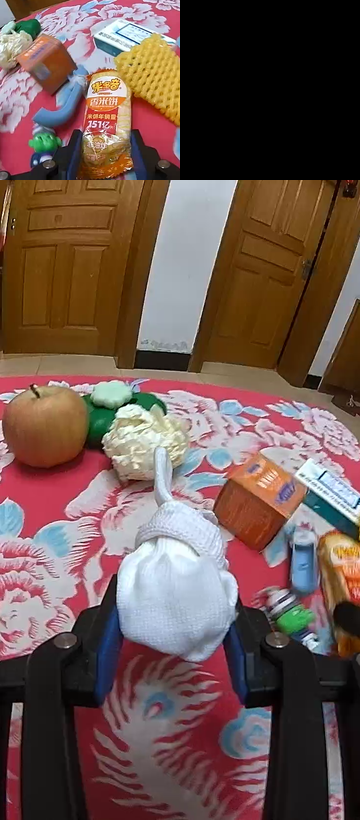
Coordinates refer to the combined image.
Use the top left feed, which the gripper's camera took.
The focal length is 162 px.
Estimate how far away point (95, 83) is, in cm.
13.8
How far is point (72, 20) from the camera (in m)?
0.270
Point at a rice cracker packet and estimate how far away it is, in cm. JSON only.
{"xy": [107, 121], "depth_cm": 11.4}
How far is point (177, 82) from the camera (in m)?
0.124
